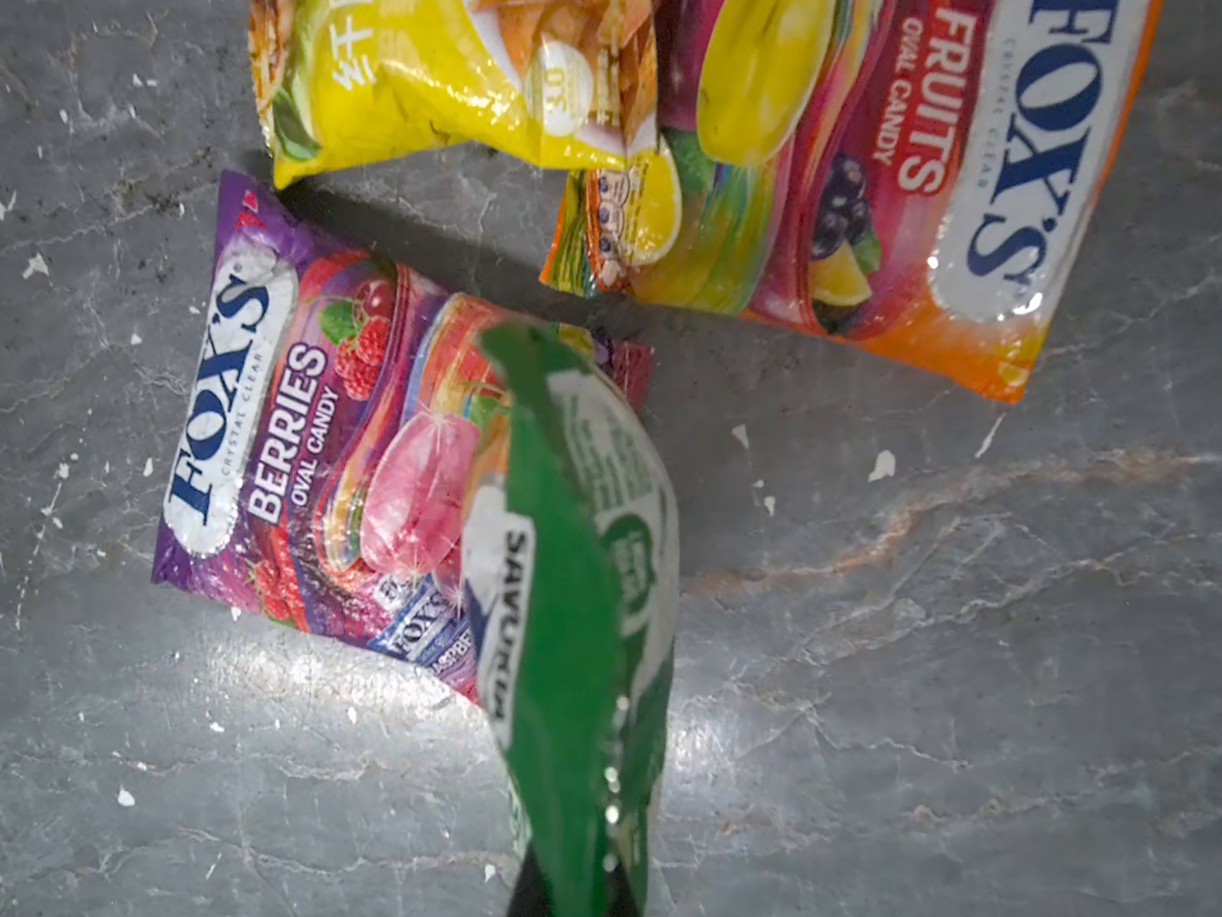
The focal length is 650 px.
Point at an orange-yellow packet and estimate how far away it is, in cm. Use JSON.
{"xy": [903, 45], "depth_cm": 16.7}
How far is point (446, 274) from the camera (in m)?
0.225
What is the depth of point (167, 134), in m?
0.230
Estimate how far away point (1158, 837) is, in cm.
22.1
